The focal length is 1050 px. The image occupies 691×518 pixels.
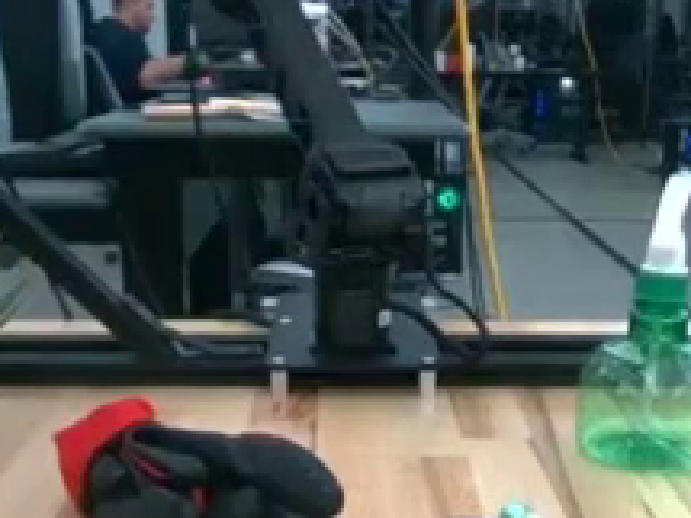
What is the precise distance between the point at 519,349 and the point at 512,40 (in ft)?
17.386

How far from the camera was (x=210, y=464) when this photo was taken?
49.0 cm

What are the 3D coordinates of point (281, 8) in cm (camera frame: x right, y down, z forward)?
(-4.9, -18.9, 82.3)

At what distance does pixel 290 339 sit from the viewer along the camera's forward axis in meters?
0.786

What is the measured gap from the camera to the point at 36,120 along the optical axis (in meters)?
5.639

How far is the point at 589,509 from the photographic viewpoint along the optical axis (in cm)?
55.8

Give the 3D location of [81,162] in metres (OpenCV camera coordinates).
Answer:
(-0.340, -0.121, 1.364)

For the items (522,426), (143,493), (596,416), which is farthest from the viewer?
(522,426)

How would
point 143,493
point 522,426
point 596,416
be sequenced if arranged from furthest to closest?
point 522,426
point 596,416
point 143,493

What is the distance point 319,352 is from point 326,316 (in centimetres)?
2.7

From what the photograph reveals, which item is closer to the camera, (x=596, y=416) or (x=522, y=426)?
(x=596, y=416)

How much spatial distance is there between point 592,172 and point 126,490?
569.8 cm

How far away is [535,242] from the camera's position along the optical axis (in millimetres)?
5255

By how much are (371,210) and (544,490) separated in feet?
0.784

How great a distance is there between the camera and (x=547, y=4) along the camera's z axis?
5.857m

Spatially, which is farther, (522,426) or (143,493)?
(522,426)

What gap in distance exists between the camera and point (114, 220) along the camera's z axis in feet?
4.158

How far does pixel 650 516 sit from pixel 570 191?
548.7 cm

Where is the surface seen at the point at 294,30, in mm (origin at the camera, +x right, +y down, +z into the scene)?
(-39, -170, 816)

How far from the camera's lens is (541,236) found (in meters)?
5.373

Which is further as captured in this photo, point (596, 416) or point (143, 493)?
point (596, 416)

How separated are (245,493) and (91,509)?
0.293 ft

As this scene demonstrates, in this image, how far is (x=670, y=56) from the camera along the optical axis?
5815 millimetres
